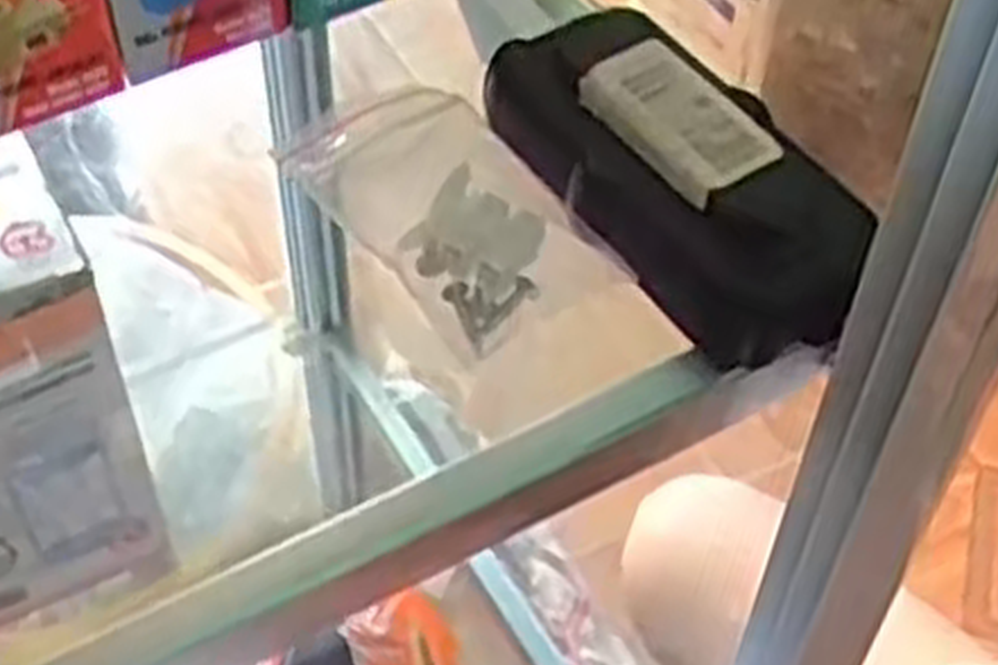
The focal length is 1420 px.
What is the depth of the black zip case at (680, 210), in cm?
34.5
